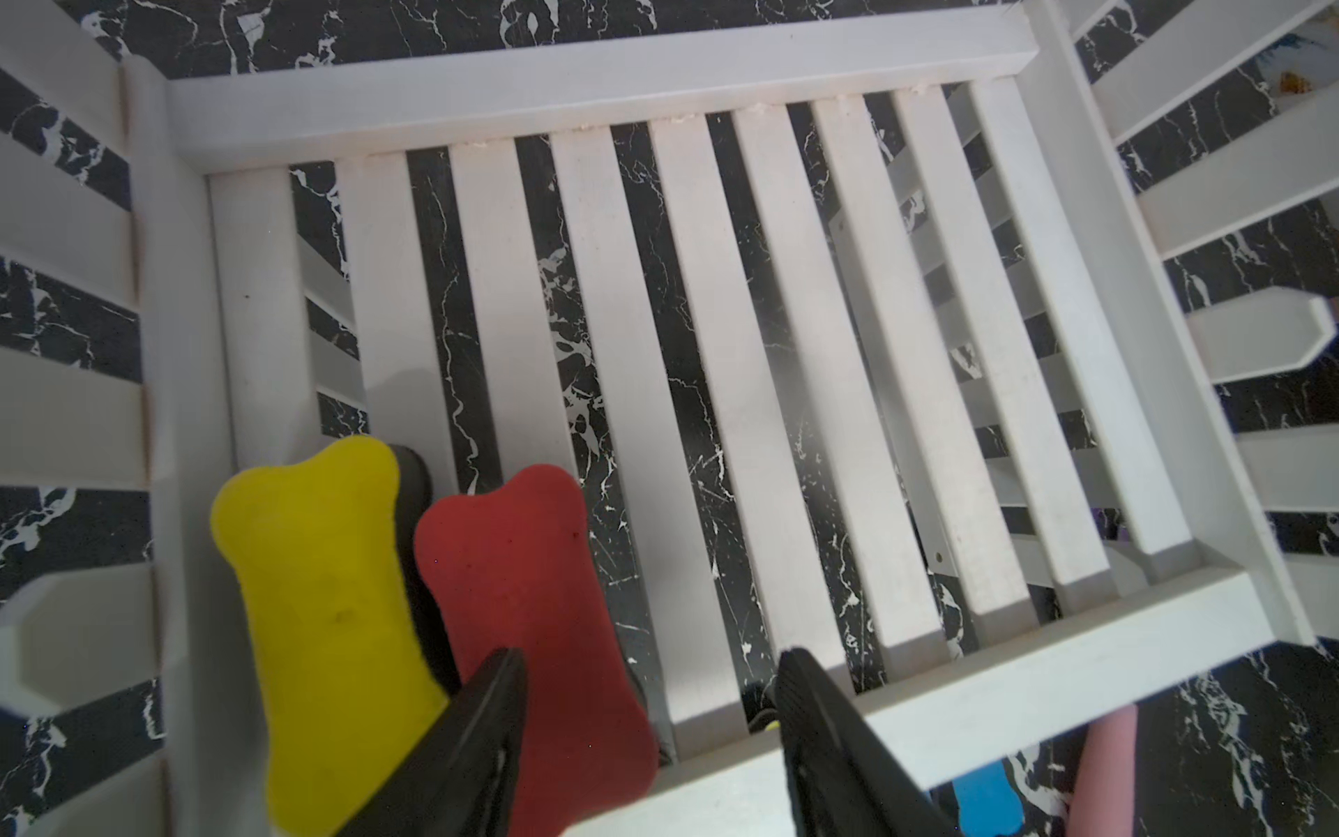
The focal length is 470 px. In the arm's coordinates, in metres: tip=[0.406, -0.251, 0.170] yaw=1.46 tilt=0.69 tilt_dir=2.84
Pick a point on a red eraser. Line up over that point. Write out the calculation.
Red eraser: at (522, 602)
Going straight down, the gripper lands at: (639, 639)
Error right in the picture ≈ -0.027 m
Error up in the picture ≈ 0.012 m
Picture right, in the arm's axes = (cos(yaw), sin(yaw)) = (cos(1.46), sin(1.46)) = (0.111, 0.994)
Picture up, in the arm's axes = (-sin(yaw), cos(yaw)) = (-0.994, 0.111)
Move = error right × picture right + error up × picture up = -0.027 × (0.111, 0.994) + 0.012 × (-0.994, 0.111) = (-0.015, -0.026) m
Target = tip + move = (0.406, -0.251) + (-0.015, -0.026) = (0.391, -0.277) m
Length of the move = √((-0.015)² + (-0.026)²) = 0.030 m
Lined up before moving (within 0.02 m)? 0.030 ≥ 0.02, so no
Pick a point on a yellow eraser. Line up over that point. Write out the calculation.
Yellow eraser: at (319, 616)
Going straight down, the gripper lands at: (639, 639)
Error right in the picture ≈ -0.068 m
Error up in the picture ≈ 0.011 m
Picture right, in the arm's axes = (cos(yaw), sin(yaw)) = (cos(1.46), sin(1.46)) = (0.111, 0.994)
Picture up, in the arm's axes = (-sin(yaw), cos(yaw)) = (-0.994, 0.111)
Move = error right × picture right + error up × picture up = -0.068 × (0.111, 0.994) + 0.011 × (-0.994, 0.111) = (-0.018, -0.066) m
Target = tip + move = (0.406, -0.251) + (-0.018, -0.066) = (0.388, -0.317) m
Length of the move = √((-0.018)² + (-0.066)²) = 0.068 m
Lined up before moving (within 0.02 m)? 0.068 ≥ 0.02, so no
